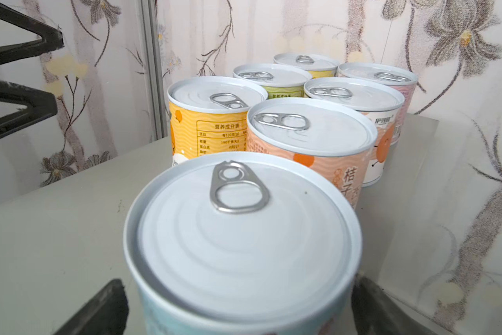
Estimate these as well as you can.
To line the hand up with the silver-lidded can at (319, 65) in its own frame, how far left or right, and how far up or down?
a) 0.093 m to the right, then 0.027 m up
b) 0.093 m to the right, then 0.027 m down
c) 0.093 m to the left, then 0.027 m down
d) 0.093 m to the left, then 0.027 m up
a)
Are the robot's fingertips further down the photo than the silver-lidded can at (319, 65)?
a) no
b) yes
b)
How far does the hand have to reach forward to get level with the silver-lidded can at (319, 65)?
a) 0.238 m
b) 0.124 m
a)
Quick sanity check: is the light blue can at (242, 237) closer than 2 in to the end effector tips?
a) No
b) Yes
b)
